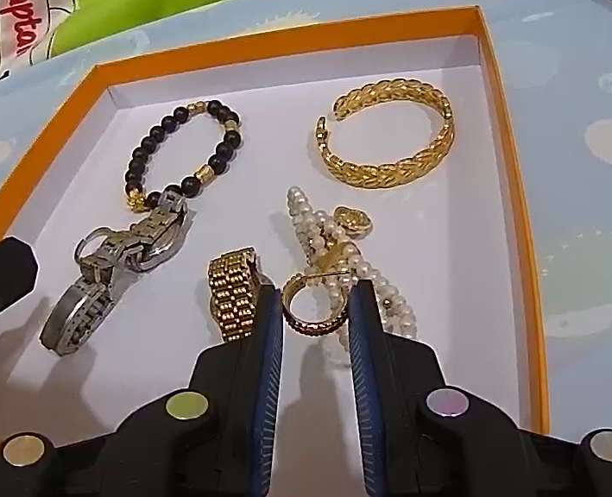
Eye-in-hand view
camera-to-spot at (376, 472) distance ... 7.3 centimeters
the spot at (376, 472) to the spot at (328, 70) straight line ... 20.7 centimeters
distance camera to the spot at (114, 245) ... 18.7 centimeters
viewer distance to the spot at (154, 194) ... 21.5 centimeters
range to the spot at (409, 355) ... 9.2 centimeters
